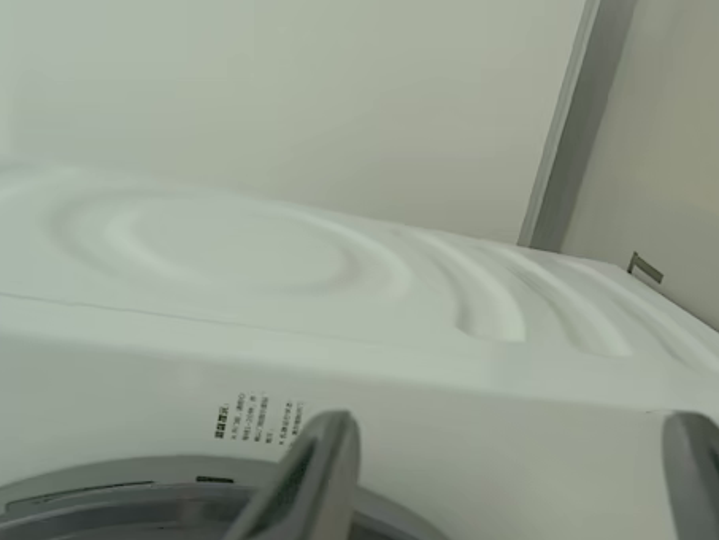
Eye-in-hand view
Which is nearer to the camera, would you say: the spot at [346, 386] or the spot at [156, 99]? Reply in plain English.

It's the spot at [346, 386].

The spot at [156, 99] and the spot at [500, 92]: distance (mm)? Reply in plain English.

Straight line: 389 mm.

I want to know how far the spot at [438, 24] is from the spot at [235, 42]. Measure in mm. Reply in plain English.

Roughly 224 mm.

Depth-wise, which is further back, the spot at [191, 413] or the spot at [500, 92]? Reply in plain English.

It's the spot at [500, 92].

